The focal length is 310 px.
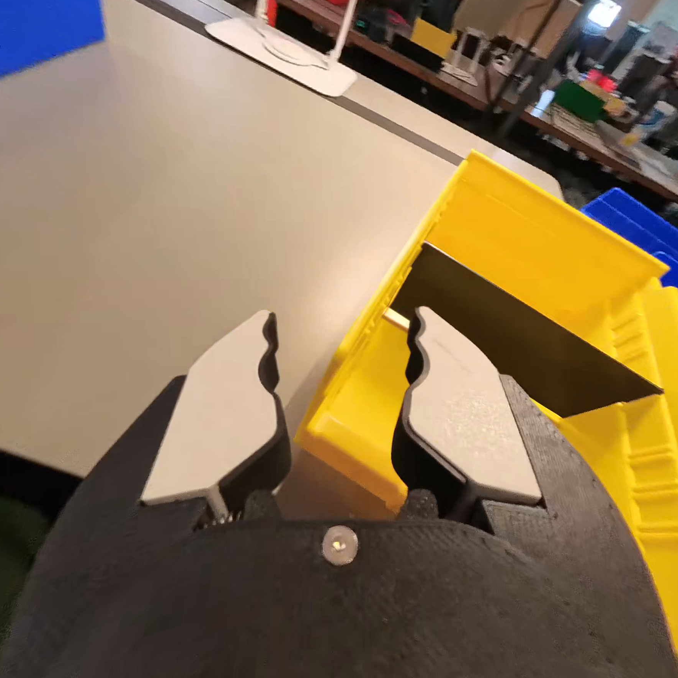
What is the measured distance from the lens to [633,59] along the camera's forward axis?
2.554 m

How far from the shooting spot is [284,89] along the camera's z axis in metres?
0.455

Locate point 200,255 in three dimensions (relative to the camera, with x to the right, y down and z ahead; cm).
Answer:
(-11.2, -6.9, 25.4)

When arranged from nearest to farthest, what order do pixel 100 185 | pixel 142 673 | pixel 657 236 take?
pixel 142 673, pixel 100 185, pixel 657 236

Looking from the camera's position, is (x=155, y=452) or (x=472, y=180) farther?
(x=472, y=180)

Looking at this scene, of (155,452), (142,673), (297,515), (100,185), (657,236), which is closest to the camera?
(142,673)

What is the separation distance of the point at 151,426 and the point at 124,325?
164 millimetres

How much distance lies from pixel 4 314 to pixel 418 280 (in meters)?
0.270

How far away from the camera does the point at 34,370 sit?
0.179m

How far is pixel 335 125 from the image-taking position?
0.448m

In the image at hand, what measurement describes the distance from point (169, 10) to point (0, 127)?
39.6cm

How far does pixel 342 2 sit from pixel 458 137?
1624mm

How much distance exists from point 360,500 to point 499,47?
2389 millimetres

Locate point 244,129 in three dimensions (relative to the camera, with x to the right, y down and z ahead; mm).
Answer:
(-113, -252, 368)

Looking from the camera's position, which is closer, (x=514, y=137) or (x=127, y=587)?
(x=127, y=587)

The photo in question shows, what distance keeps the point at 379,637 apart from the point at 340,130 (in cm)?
53.0

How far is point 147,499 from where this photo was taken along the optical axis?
62mm

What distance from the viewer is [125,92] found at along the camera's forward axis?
1.097 ft

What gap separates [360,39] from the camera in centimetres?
132.7

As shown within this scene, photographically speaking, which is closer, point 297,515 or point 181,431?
point 181,431

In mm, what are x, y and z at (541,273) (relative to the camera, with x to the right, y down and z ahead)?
(211, -68, 312)

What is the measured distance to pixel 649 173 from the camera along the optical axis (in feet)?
4.870

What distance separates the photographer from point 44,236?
0.222 meters
